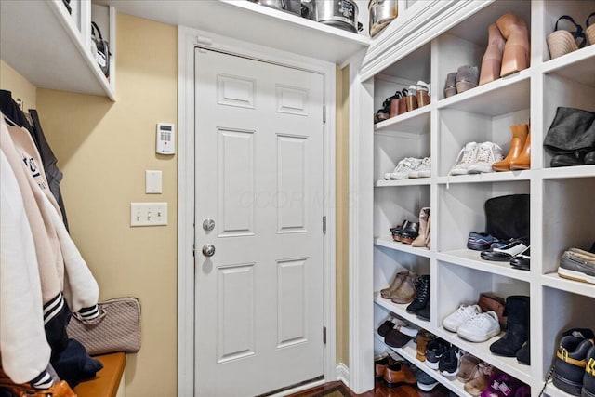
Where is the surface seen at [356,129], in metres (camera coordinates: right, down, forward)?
(0.36, -0.42, 1.76)

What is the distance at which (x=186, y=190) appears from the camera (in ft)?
4.94

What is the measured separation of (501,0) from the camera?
112 centimetres

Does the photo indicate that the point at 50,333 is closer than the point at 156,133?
Yes

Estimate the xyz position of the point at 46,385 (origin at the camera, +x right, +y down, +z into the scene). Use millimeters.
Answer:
(-540, 403, 617)

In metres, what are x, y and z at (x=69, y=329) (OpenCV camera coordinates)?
(-1.00, 0.58, 1.26)

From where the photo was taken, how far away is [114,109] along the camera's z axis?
139cm

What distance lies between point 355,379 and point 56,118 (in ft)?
6.91

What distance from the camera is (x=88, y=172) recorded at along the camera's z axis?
1357 mm

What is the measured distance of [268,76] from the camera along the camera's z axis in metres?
1.70

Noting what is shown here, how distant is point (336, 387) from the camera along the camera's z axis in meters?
1.79

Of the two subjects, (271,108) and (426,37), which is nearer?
(426,37)

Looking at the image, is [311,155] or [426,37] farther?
[311,155]

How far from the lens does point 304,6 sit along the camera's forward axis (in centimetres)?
158

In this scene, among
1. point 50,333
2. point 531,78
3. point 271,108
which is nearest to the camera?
point 50,333

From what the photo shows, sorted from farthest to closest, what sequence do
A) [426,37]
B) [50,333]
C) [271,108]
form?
[271,108]
[426,37]
[50,333]

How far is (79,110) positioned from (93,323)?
99 cm

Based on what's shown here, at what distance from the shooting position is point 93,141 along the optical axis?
136cm

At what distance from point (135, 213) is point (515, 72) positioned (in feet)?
5.75

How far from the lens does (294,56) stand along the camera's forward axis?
1.75 m

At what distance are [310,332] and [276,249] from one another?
1.91 feet

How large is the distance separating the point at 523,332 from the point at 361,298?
0.80 metres

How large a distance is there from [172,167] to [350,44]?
1.21 m
